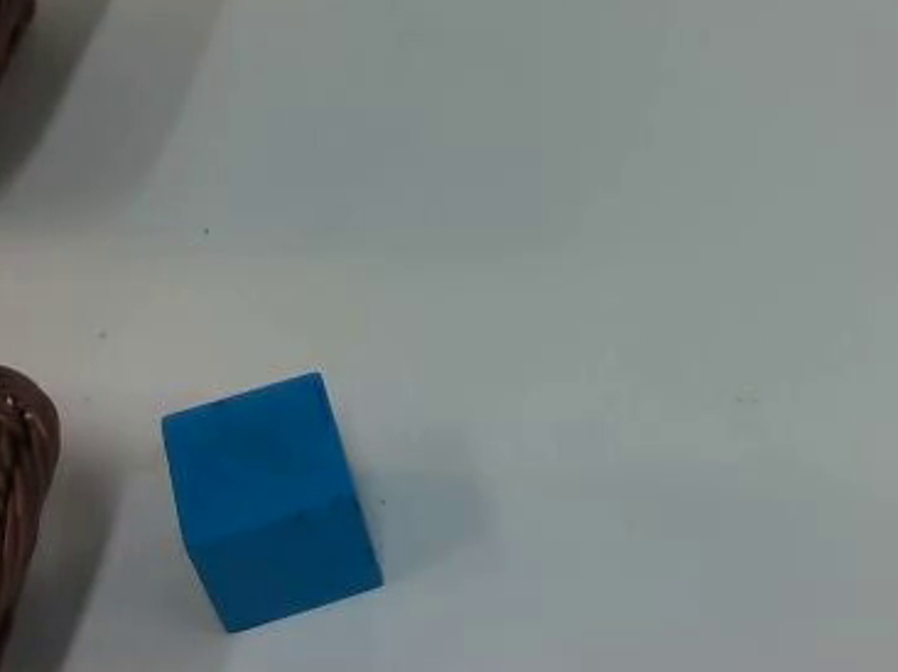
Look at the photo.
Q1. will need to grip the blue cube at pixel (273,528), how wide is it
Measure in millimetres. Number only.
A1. 48

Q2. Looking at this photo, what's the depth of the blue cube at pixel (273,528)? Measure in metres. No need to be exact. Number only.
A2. 0.42

